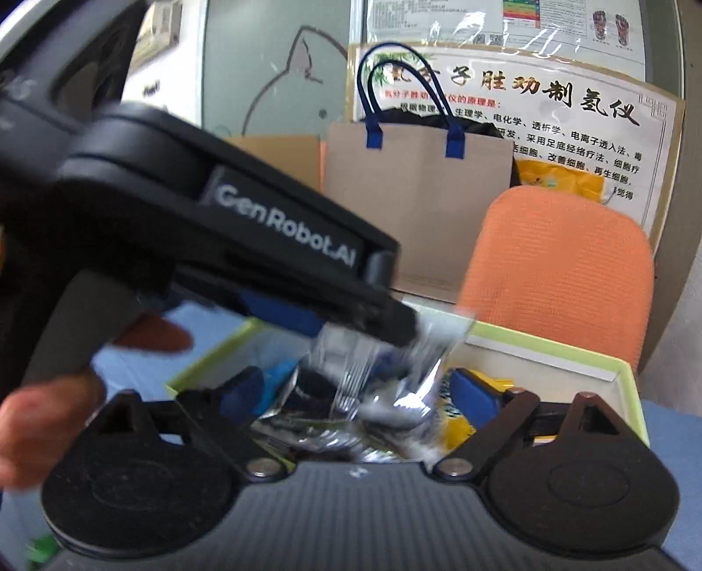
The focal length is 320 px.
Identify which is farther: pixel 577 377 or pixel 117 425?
pixel 577 377

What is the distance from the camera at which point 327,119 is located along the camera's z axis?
3.295 ft

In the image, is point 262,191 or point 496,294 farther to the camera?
point 496,294

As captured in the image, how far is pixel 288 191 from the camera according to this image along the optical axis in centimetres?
6.5

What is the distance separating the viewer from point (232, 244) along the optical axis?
6.3 centimetres

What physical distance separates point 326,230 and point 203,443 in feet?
0.191

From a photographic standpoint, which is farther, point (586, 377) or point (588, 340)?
point (588, 340)

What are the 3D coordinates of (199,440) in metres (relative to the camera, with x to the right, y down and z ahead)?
(-0.039, 0.035, 0.066)

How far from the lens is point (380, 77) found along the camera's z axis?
811 millimetres

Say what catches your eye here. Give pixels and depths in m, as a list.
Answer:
- green box [548,346]: 0.216 m

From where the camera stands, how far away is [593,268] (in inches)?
18.22

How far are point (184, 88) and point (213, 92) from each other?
27.8 centimetres

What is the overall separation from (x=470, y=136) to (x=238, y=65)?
42.81 inches

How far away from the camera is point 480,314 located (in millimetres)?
557

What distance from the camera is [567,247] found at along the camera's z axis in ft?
1.579

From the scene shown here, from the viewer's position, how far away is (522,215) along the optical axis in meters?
0.510

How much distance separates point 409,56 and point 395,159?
393mm

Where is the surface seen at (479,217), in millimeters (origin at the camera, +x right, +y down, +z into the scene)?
(245, -160, 642)
